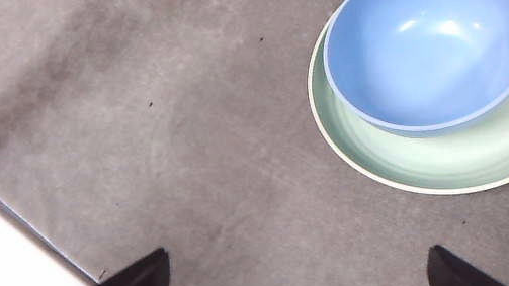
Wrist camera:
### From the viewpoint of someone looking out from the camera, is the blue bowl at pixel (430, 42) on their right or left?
right

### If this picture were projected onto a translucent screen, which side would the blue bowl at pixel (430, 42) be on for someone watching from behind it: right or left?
left

